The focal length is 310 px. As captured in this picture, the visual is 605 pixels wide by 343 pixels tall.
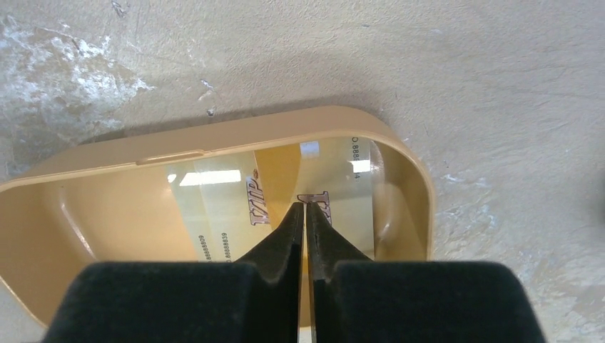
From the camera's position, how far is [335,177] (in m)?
0.152

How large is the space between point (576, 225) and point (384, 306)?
0.216 metres

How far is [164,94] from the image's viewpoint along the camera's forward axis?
0.465ft

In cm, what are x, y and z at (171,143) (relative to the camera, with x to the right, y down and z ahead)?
(-5.4, -1.3, 12.2)

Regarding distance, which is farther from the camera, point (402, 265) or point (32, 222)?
point (32, 222)

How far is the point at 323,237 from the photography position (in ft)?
0.322

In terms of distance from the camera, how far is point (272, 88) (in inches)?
5.57

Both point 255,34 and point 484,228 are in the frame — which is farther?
point 484,228

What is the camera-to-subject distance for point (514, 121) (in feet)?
0.498

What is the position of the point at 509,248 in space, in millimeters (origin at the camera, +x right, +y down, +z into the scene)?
(124, 44, 190)

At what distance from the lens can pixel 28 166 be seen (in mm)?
157

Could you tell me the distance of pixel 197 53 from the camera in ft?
0.439

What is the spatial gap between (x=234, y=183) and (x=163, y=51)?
66 mm

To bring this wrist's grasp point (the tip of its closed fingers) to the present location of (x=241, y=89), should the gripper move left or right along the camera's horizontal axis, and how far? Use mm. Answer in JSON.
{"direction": "left", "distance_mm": 29}

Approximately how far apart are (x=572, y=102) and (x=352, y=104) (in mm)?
107

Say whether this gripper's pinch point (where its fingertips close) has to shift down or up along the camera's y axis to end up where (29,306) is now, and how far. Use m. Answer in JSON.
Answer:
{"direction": "down", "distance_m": 0.046}

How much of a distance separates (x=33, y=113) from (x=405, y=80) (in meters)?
0.174

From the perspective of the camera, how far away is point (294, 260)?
3.31 inches

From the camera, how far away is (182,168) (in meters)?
0.149

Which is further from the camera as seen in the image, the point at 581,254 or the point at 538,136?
the point at 581,254

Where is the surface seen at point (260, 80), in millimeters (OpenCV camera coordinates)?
(-22, -43, 140)

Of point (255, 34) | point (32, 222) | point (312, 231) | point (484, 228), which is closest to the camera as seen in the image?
point (312, 231)

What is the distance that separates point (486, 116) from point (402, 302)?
0.485 feet

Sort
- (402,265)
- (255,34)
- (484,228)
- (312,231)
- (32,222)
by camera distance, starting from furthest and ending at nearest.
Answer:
1. (484,228)
2. (32,222)
3. (255,34)
4. (312,231)
5. (402,265)

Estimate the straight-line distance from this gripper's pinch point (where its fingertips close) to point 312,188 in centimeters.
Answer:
1.1

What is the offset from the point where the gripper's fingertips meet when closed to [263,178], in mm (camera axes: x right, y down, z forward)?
(-20, -14, 1)

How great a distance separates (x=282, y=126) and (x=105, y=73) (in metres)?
0.086
